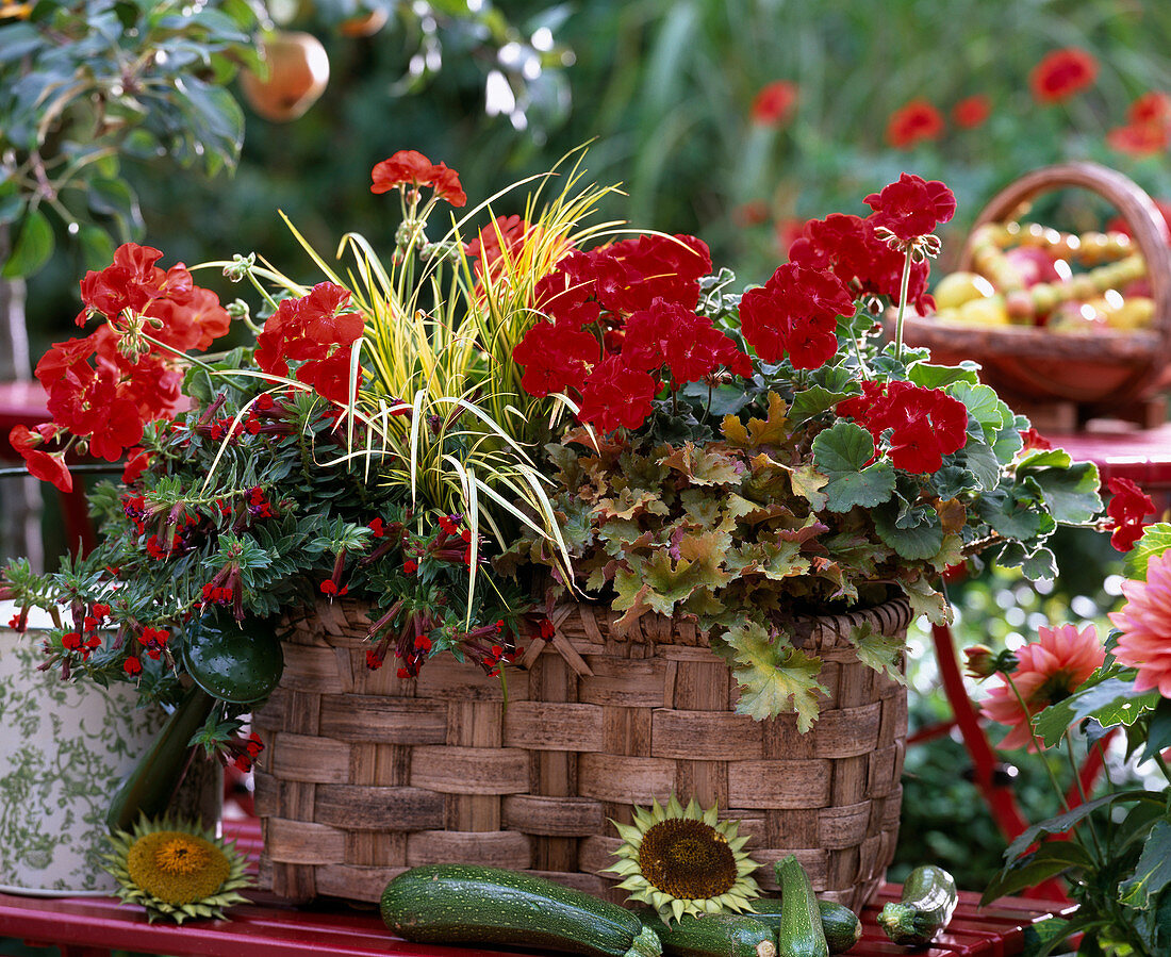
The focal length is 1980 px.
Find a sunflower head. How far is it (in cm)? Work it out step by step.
Location: (683, 861)
Edge pixels: (610, 823), (759, 888)
Span in the image = sqrt((759 - 610)**2 + (888 - 823)**2) = 163 px
Real span ~ 10.7 cm
Depth = focal length * real span / span in the image = 1980 * 10.7 / 163 = 130.0 cm
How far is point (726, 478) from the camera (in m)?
1.265
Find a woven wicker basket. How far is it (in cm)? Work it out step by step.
Location: (566, 756)
Edge pixels: (258, 770), (900, 751)
Span in the image = sqrt((900 - 258)**2 + (770 - 751)**2) = 642 px
Real span ~ 43.3 cm
Depth = focal length * real span / span in the image = 1980 * 43.3 / 642 = 133.5 cm
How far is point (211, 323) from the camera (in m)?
1.399
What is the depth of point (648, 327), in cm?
125.9
